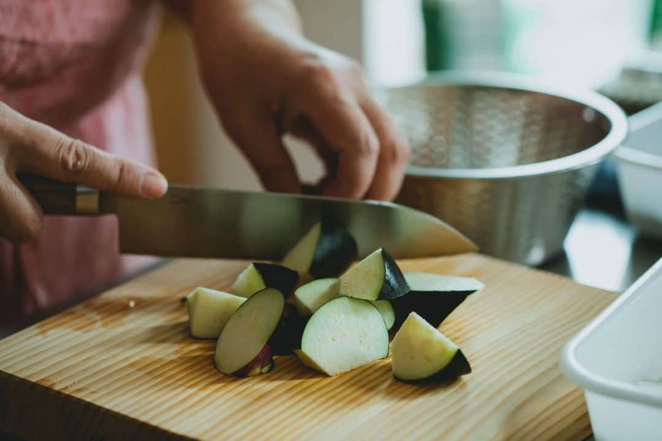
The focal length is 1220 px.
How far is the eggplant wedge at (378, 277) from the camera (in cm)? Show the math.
Endpoints: (341, 295), (395, 261)
Actual size: about 2.8 cm
Size in the image = sqrt((395 - 341)^2 + (295 - 261)^2) = 64 px
Depth = focal length * actual size / size in the image = 1220 * 2.8 / 64 = 53.4 cm
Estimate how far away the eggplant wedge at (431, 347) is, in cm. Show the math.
Endpoints: (390, 362), (469, 362)
Actual size: about 3.3 cm
Size in the image = 469 - 390 = 79 px
Depth = focal length * actual size / size in the image = 1220 * 3.3 / 79 = 51.0 cm
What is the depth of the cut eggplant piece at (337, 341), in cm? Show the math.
Endpoints: (297, 350), (389, 350)
Actual size: about 4.0 cm
Size in the image = 389 - 297 = 92 px
Depth = focal length * actual size / size in the image = 1220 * 4.0 / 92 = 53.0 cm
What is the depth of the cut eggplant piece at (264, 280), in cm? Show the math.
Endpoints: (234, 281), (298, 281)
Actual size: about 3.0 cm
Size in the image = 298 - 234 = 64 px
Depth = focal length * actual size / size in the image = 1220 * 3.0 / 64 = 57.2 cm
